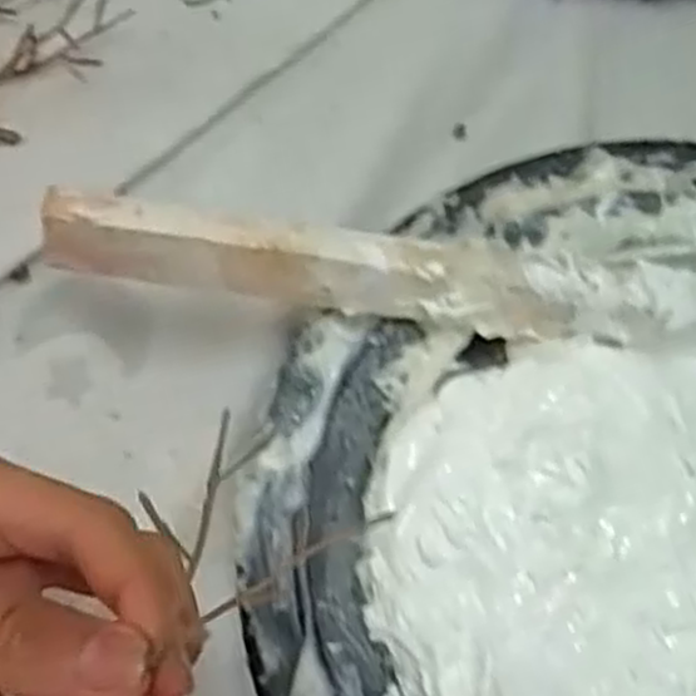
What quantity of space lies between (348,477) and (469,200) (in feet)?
0.347

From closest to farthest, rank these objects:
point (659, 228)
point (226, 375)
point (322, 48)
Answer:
point (659, 228) < point (226, 375) < point (322, 48)

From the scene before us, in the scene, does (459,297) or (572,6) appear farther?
(572,6)

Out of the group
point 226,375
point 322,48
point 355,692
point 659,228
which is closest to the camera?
point 355,692

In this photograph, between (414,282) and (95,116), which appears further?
(95,116)

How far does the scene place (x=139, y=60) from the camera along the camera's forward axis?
405 mm

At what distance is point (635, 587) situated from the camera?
0.296 meters

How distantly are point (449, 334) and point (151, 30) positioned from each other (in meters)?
0.185

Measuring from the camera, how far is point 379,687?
295mm

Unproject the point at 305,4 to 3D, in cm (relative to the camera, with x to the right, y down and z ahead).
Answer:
(-1.7, -14.1, 41.1)

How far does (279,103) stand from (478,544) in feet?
0.649

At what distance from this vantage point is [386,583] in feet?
0.993

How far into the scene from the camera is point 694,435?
0.307 meters

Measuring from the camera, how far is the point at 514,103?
15.67 inches

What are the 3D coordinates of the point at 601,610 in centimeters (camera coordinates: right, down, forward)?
(7.8, 8.1, 29.5)

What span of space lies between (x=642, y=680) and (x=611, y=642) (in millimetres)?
15

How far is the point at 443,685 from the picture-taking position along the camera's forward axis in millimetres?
288

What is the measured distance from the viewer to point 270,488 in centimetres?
31.7

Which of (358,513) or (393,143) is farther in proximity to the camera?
(393,143)

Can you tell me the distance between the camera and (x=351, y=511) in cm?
31.2

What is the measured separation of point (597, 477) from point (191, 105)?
0.219 m

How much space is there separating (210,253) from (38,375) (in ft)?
0.353

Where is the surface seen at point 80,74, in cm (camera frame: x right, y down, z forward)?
(-10.6, -10.9, 40.5)
